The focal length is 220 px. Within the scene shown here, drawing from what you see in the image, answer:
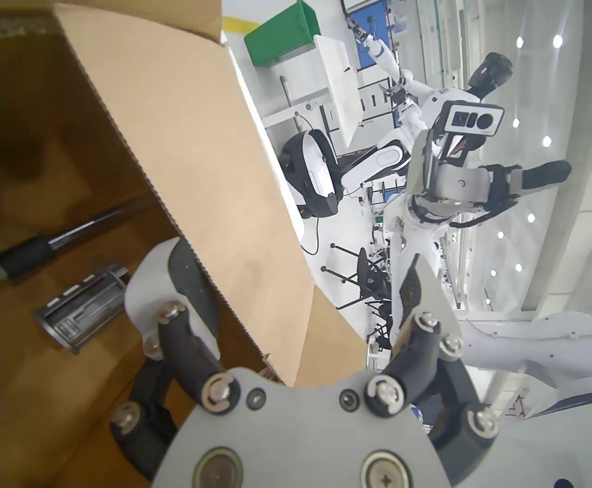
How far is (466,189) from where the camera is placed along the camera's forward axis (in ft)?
0.770

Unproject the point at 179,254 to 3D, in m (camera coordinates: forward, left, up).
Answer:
(0.096, 0.054, -0.005)

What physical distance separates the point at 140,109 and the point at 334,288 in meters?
2.705

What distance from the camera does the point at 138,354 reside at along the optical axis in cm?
21.5

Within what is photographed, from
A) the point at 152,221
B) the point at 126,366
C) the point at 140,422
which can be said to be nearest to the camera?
the point at 140,422

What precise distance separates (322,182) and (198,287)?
1.769 meters

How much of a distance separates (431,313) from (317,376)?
15.4cm

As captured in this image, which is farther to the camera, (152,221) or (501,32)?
(501,32)

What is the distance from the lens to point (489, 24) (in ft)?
11.897

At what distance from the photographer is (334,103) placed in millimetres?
1190

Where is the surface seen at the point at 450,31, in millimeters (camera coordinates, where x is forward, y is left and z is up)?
(4034, -2995, 4331)

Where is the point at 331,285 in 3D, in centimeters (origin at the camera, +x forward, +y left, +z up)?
(262.4, -35.0, -49.5)

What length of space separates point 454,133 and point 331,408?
13.29 inches

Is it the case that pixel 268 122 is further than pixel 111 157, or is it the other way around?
pixel 268 122

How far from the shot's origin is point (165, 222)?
25.6 cm

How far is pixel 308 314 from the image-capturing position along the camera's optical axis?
0.217m

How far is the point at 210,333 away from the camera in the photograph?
0.287 ft

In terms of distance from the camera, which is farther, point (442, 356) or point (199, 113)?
point (199, 113)

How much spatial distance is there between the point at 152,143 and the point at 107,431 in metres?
0.245

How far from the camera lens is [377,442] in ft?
0.157

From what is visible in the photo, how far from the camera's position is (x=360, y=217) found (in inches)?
161.55

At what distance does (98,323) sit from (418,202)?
35.4cm

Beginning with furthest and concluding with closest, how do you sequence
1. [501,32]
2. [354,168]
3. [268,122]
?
[501,32] > [354,168] > [268,122]
